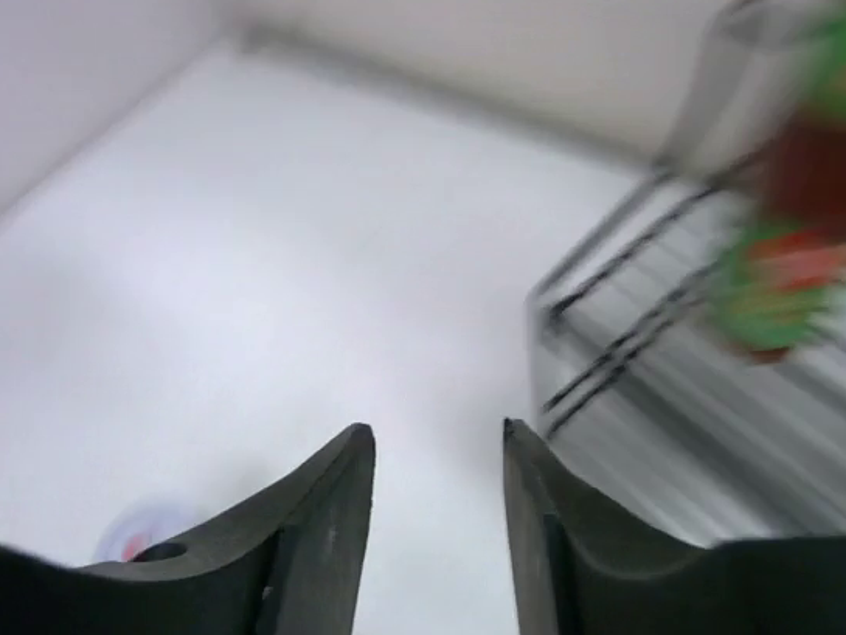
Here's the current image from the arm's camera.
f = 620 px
Test item: indicate whether the rack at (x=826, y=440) is located left or right of the gripper. Tell me briefly. Going by the photo, right.
At what distance from the camera does the rack appear? Tell me briefly. Close to 391 millimetres.
